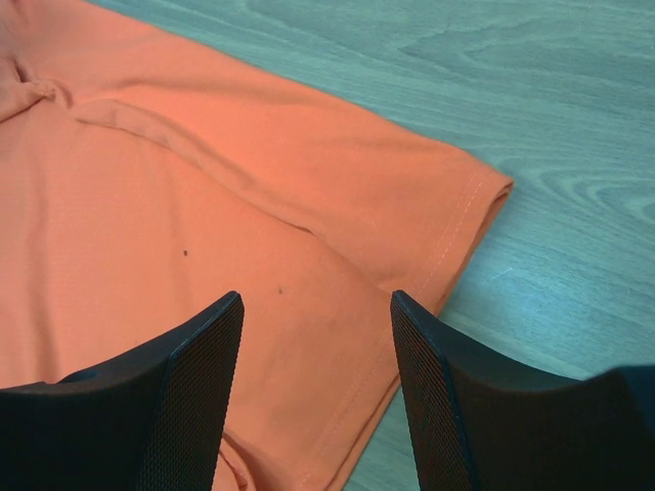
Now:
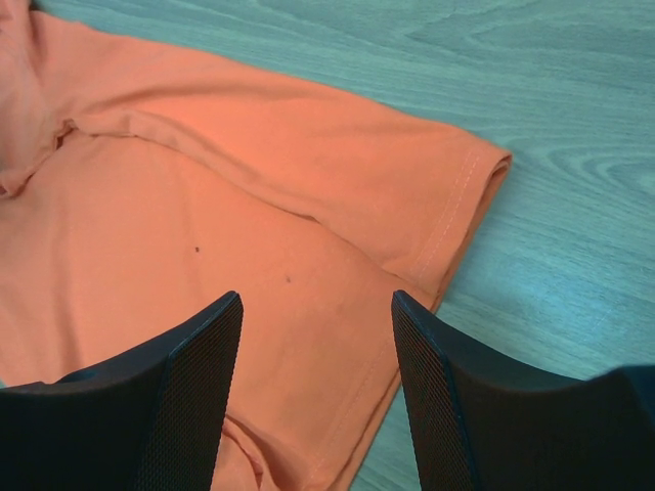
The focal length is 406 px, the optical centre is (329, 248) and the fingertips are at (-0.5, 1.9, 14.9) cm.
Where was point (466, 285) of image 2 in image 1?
[459, 304]
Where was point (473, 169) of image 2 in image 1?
[475, 195]
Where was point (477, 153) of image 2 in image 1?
[480, 179]
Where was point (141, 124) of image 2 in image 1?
[129, 118]
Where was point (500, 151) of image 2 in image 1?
[503, 178]
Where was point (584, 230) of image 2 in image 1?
[574, 252]
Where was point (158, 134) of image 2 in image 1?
[147, 130]
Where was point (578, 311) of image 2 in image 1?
[568, 331]
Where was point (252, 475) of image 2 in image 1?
[236, 487]
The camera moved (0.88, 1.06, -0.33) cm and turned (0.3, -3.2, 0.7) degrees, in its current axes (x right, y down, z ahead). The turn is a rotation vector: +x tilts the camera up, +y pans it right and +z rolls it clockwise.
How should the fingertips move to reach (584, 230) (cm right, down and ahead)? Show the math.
Match in image 1: (574, 252)
Lens distortion: small
Without the rotation = (574, 252) rotated by (-0.3, 3.2, -0.7) degrees = (606, 251)
Shift in x = 606 - 584 = 22 px
Pixels from centre = 606 - 329 = 277 px
Depth = (focal length × move right - pixels from centre × move ahead) / shift = (406 × 0.88 - 277 × (-0.33)) / 22 = (357.28 - (-91.41)) / 22 = 448.69 / 22 = 20.4 cm
Right of the camera ≈ 13.0 cm
Down from the camera ≈ -0.9 cm
Offset = (right, down, depth) - fingertips = (13.0, -0.9, 20.4) - (-0.5, 1.9, 14.9) = (13.5, -2.8, 5.5) cm
Between the fingers? no
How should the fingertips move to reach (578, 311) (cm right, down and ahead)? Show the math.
Match in image 1: (568, 331)
Lens distortion: small
Without the rotation = (568, 331) rotated by (-0.3, 3.2, -0.7) degrees = (601, 333)
Shift in x = 601 - 578 = 23 px
Pixels from centre = 601 - 329 = 272 px
Depth = (focal length × move right - pixels from centre × move ahead) / shift = (406 × 0.88 - 272 × (-0.33)) / 23 = (357.28 - (-89.76)) / 23 = 447.04 / 23 = 19.4 cm
Right of the camera ≈ 12.1 cm
Down from the camera ≈ 3.0 cm
Offset = (right, down, depth) - fingertips = (12.1, 3.0, 19.4) - (-0.5, 1.9, 14.9) = (12.6, 1.1, 4.5) cm
Between the fingers? no
